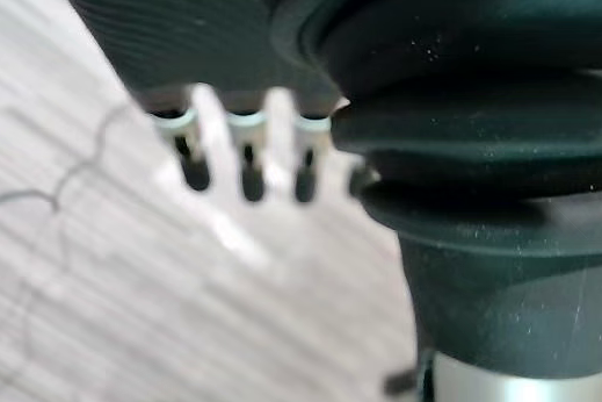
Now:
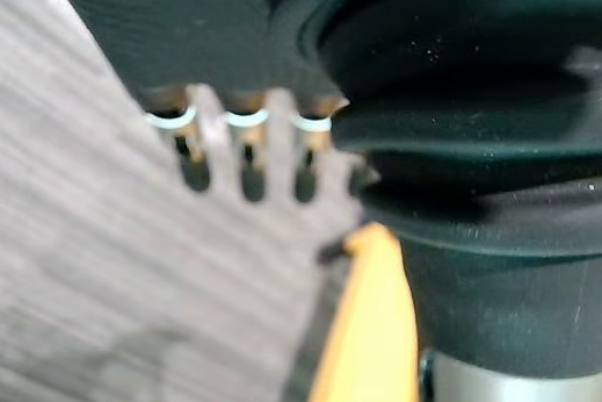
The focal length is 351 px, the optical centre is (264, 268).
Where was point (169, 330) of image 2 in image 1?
out of view
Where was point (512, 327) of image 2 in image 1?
on the gripper
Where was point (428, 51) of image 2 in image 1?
on the gripper
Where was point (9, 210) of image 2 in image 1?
[97, 359]
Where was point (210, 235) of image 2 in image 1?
[276, 368]
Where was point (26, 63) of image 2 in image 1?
[119, 221]
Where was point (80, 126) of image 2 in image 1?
[161, 271]
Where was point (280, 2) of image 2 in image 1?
on the gripper
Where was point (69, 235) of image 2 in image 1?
[147, 380]
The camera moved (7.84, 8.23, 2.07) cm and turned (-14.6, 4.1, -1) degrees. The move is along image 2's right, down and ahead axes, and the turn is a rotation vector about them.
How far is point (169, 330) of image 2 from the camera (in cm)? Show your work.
Match in image 1: out of view, so can't triangulate
Depth by eye: about 60.3 cm
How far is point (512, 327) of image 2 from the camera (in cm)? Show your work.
Match in image 1: it moves with the camera, so can't triangulate
Depth by eye: about 5.5 cm
